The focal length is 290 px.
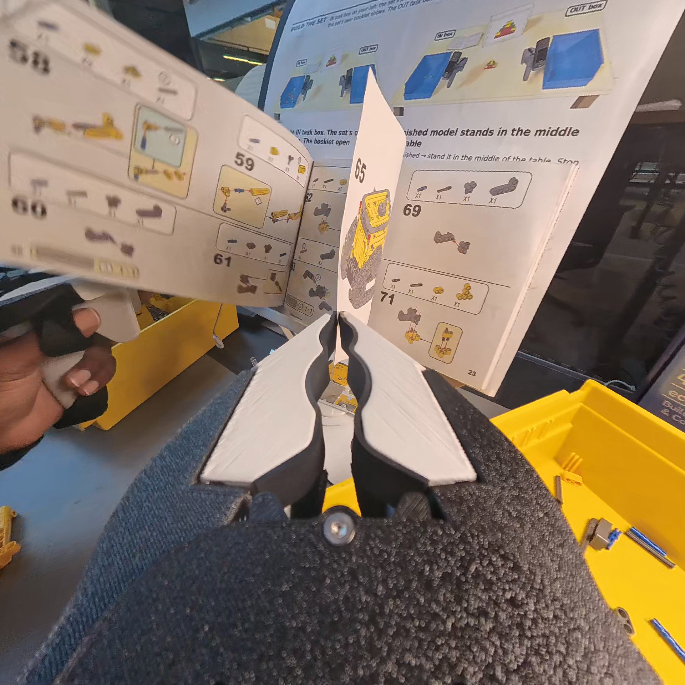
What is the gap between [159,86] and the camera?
0.148 meters

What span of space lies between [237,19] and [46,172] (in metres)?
5.809

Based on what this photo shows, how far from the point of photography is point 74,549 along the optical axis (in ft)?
0.850

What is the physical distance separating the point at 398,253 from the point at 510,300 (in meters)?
0.080

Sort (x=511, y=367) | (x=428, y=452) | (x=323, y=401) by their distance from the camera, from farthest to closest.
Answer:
1. (x=511, y=367)
2. (x=323, y=401)
3. (x=428, y=452)

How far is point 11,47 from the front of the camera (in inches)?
4.59

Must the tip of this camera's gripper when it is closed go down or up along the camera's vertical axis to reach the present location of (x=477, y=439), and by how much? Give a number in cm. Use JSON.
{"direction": "down", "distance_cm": 3.9}

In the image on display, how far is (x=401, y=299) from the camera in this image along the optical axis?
0.203 meters

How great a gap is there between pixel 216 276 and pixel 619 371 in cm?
190.6

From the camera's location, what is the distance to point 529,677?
37 mm

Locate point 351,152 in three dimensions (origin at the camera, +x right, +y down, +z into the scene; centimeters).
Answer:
(0.7, -14.7, 22.3)

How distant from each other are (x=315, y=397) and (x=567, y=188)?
165 millimetres

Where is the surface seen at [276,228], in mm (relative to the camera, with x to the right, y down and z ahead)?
(-52, -90, 227)

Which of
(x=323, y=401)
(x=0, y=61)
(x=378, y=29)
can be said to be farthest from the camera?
(x=323, y=401)

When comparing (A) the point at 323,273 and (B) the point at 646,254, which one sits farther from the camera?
(B) the point at 646,254

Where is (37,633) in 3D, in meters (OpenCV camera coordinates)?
(-0.228, 0.217, 0.215)

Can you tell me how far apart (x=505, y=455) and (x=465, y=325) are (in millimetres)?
120

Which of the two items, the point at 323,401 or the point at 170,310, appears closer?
the point at 323,401

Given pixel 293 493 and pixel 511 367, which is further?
pixel 511 367

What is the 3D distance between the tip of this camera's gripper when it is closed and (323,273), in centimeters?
8.9

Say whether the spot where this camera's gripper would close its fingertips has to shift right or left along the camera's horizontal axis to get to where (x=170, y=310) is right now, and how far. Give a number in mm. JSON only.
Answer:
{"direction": "left", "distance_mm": 304}

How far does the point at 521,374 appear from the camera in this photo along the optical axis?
1397 mm

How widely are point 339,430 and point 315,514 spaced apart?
0.340 feet

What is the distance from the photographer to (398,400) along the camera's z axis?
0.084 metres

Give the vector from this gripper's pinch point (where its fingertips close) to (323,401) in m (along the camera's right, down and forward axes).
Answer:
(-0.025, 0.093, 0.228)

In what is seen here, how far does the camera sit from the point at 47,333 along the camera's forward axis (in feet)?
0.628

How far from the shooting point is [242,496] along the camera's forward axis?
0.060m
